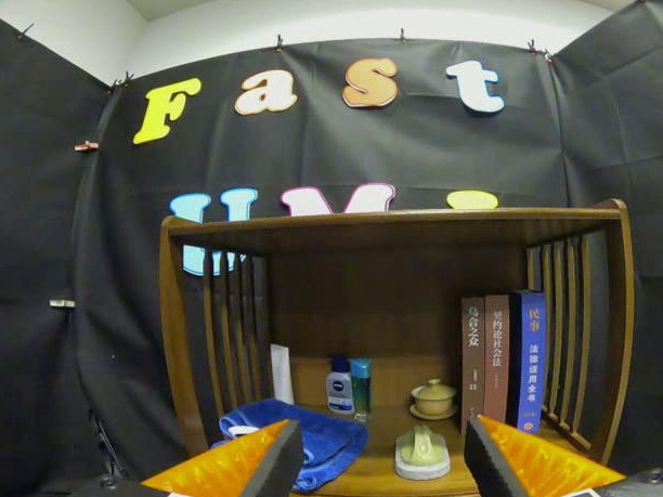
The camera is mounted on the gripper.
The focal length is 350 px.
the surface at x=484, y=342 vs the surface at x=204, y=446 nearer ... surface at x=204, y=446
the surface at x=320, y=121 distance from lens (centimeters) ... 107.4
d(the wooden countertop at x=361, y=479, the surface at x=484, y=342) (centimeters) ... 29.4
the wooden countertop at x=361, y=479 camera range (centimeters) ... 37.4
